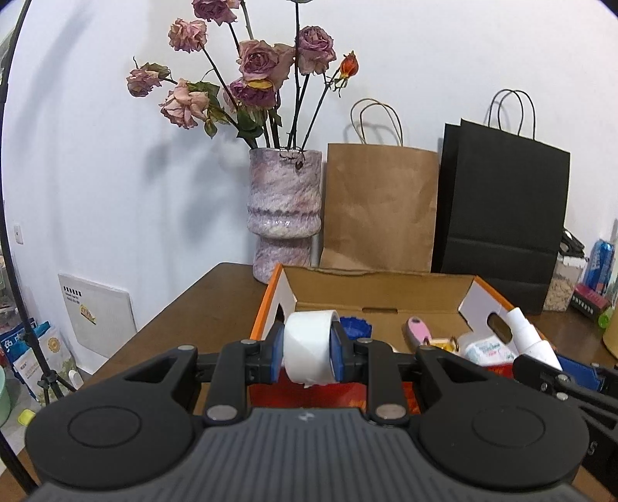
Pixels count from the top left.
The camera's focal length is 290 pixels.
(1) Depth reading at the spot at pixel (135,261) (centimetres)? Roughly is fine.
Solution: 71 cm.
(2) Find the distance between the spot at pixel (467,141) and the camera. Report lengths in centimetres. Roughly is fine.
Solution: 40 cm.
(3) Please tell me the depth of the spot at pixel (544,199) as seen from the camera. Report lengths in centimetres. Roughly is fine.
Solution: 38 cm.
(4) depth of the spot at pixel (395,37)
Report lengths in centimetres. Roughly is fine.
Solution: 44 cm.
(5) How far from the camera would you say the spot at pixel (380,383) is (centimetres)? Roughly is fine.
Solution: 7 cm.
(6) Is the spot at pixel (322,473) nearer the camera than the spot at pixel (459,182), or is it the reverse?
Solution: The spot at pixel (322,473).
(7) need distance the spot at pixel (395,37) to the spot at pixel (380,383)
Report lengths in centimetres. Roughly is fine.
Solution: 62 cm.
